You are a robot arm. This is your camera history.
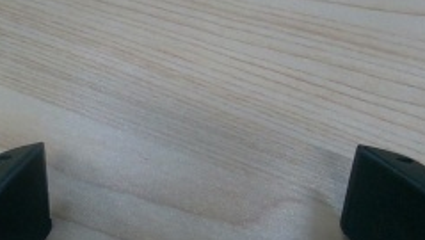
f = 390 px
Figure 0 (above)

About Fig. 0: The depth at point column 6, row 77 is 0.118 m.
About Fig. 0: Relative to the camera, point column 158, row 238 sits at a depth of 0.097 m.
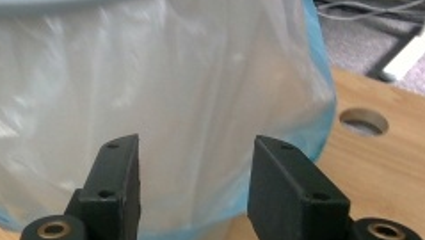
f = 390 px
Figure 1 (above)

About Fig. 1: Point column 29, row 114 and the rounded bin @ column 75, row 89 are 0.023 m apart.
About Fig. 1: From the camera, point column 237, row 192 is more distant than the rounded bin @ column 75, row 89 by 0.067 m.
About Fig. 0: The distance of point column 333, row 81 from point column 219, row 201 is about 0.057 m.
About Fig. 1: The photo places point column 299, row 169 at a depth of 0.090 m.
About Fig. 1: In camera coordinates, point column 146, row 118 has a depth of 0.134 m.
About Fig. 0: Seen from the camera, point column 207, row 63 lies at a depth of 0.130 m.
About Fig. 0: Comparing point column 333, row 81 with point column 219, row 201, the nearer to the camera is point column 219, row 201.
